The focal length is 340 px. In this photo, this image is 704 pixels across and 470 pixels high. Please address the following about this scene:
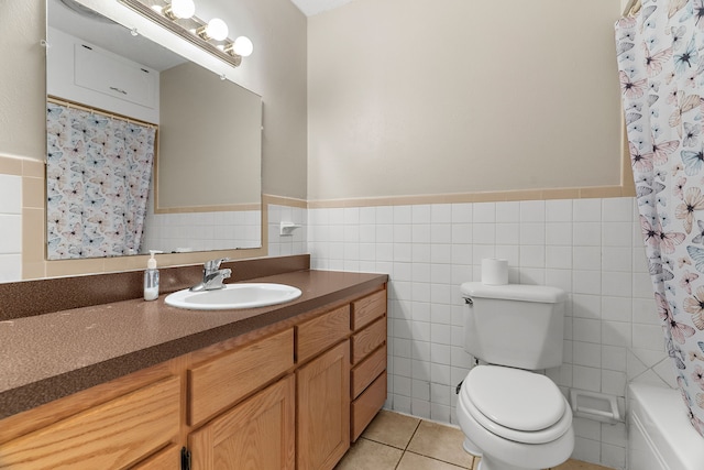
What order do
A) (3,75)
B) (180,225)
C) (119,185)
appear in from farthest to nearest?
(180,225)
(119,185)
(3,75)

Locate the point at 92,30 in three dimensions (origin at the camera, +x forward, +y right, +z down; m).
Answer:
(1.17, -0.88, -0.70)

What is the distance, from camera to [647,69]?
1250mm

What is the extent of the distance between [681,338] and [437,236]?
1.05 m

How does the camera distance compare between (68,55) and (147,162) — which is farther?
(147,162)

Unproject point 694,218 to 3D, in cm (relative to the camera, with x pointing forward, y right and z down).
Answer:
(99, 99, -5)

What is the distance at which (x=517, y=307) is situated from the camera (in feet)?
5.04

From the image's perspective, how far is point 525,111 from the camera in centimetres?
173

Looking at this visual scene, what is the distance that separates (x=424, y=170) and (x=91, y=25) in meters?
1.55

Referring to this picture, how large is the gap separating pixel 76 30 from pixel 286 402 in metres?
1.40

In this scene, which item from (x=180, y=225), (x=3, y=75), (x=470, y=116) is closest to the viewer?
(x=3, y=75)

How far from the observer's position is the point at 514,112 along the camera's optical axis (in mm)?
1754

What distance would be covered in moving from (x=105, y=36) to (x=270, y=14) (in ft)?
3.35

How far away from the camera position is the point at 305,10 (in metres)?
2.24

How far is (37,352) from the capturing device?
67 centimetres

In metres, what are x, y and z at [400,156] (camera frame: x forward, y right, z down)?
(2.02, 0.29, -0.46)

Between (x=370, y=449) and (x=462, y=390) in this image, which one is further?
(x=370, y=449)

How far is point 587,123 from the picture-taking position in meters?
1.62

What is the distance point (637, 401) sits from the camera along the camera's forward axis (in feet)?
4.66

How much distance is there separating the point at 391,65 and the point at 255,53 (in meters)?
0.77

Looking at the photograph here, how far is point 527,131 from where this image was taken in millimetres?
1729

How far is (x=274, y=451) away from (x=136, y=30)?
157 cm
